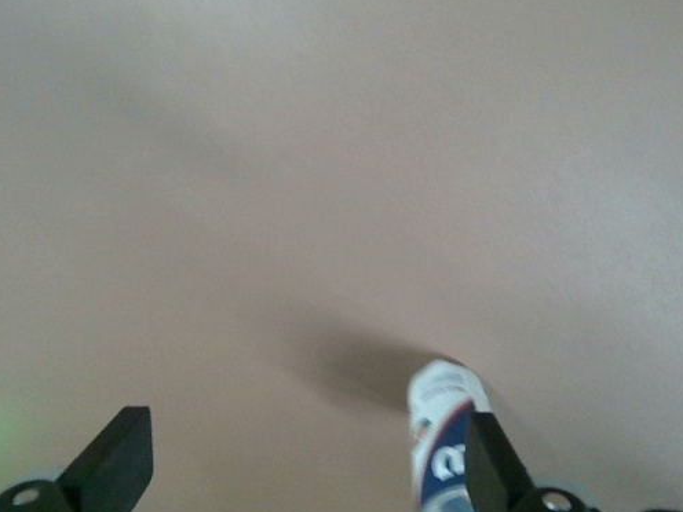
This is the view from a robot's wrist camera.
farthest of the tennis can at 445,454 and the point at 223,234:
point at 223,234
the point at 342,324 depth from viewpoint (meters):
0.547
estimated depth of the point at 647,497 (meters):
0.556
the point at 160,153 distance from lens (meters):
0.526
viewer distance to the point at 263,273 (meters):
0.543
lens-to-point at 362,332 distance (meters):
0.547
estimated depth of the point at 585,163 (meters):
0.490
